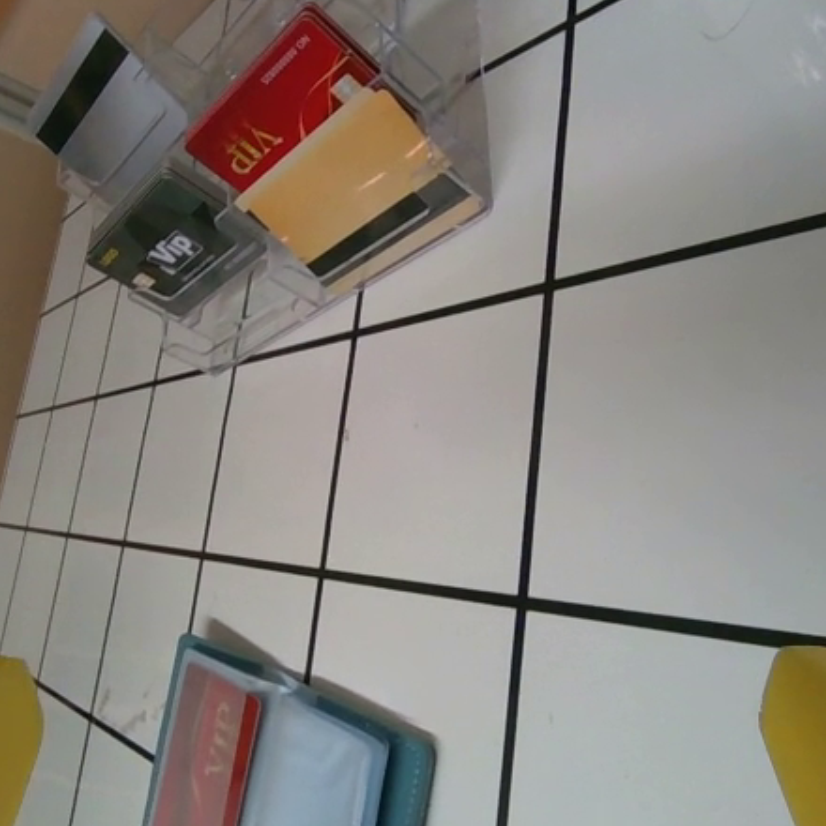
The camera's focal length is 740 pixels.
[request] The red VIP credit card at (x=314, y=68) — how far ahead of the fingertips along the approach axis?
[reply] 21.8 centimeters more.
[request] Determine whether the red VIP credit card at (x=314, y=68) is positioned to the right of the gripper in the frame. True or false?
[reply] false
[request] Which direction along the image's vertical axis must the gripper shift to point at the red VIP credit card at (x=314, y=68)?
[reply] Camera frame says up.
